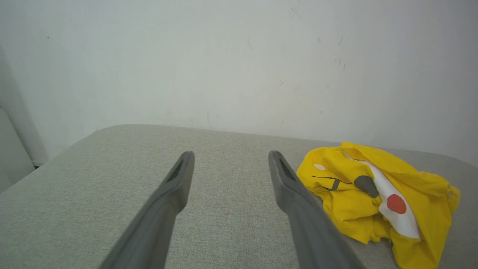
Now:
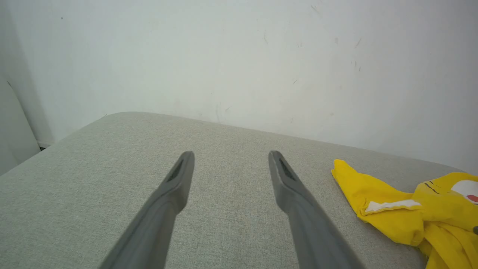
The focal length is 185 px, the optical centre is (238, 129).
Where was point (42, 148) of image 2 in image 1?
[36, 167]
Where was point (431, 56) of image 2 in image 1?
[413, 49]
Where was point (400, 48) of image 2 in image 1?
[381, 43]
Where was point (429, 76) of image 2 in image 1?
[413, 68]
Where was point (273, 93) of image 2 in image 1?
[262, 96]
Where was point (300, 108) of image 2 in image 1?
[289, 108]
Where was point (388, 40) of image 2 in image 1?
[370, 36]
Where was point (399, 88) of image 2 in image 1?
[384, 82]
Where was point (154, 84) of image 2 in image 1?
[143, 96]
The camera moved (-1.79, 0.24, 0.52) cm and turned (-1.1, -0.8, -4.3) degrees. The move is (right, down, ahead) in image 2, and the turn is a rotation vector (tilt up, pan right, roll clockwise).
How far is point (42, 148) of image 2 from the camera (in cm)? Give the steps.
In image 1: (36, 167)
Lens distortion: too large to triangulate
Depth: about 81.0 cm
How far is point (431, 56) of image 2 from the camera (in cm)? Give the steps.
In image 1: (413, 49)
Lens distortion: too large to triangulate
Depth: about 50.3 cm
